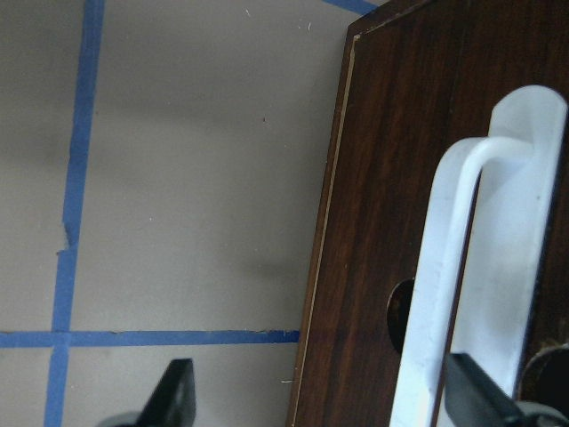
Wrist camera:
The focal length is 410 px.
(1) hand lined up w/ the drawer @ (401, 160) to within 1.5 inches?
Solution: No.
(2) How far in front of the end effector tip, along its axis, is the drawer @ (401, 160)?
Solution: 2.7 inches.
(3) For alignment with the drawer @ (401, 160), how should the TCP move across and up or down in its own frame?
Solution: Right: 2.0 inches, up: 3.2 inches.
